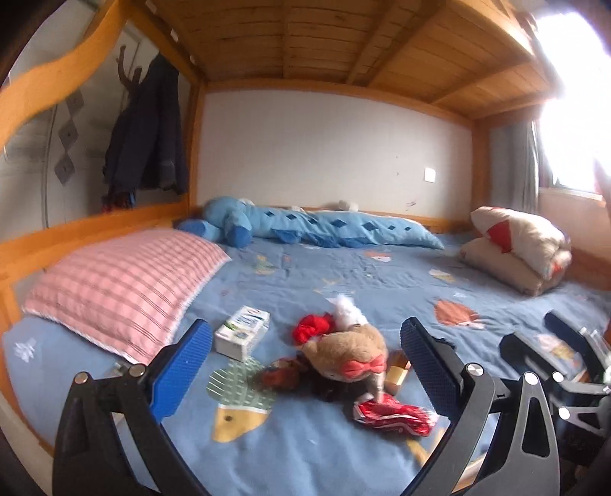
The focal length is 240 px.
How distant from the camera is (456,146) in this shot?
1372mm

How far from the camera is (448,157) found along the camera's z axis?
4.578ft

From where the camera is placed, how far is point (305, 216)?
4.143ft

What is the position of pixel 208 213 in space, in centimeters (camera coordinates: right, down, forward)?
(-50.2, -21.1, 112.1)

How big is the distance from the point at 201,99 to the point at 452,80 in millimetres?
1503

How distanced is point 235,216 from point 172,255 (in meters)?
0.546

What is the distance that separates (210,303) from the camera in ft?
1.654

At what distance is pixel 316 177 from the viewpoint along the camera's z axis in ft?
4.470

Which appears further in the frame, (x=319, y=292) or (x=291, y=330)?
(x=319, y=292)

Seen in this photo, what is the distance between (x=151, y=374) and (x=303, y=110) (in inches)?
59.43

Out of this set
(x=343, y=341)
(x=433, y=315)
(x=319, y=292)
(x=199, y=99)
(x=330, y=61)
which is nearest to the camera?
(x=343, y=341)

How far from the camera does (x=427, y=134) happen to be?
4.405 ft

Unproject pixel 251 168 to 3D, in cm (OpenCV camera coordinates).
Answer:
(-32.7, -51.9, 131.3)

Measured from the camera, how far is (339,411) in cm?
25.9

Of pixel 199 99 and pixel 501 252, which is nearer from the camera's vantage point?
pixel 501 252

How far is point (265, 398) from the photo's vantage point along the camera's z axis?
27.4 centimetres

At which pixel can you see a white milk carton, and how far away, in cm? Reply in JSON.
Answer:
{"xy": [242, 333], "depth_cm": 35.7}

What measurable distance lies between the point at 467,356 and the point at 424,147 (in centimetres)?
148.8
